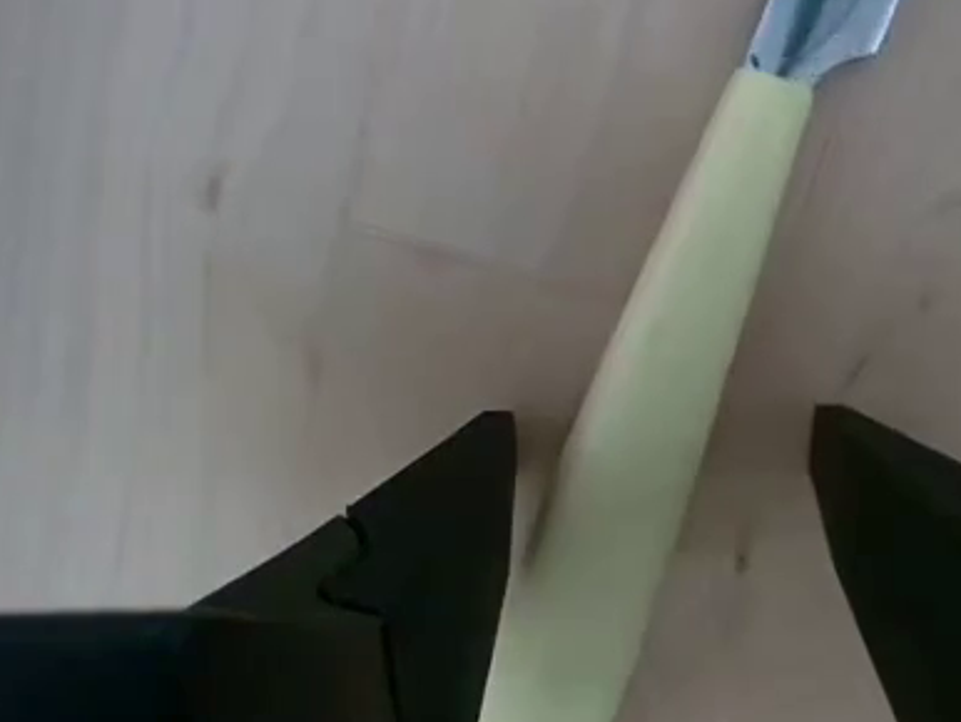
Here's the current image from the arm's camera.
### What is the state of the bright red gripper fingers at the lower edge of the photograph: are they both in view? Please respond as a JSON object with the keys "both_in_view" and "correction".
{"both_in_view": true, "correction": "The gripper fingers are black, not bright red."}

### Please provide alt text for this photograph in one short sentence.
A tool with a pale handle and a metal end lies on a light wood-grain surface between two dark gripper fingers.

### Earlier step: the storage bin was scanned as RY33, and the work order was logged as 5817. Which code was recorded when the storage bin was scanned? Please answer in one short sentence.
The storage bin was scanned as RY33.

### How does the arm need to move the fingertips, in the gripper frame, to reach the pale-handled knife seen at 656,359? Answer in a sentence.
Along the gripper's own axes, the pale-handled knife seen at 656,359 is offset from the fingertips by 0 mm left, 11 mm up and 0 mm back.

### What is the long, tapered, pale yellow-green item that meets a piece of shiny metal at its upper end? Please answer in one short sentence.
It appears to be the handle of a hand tool.

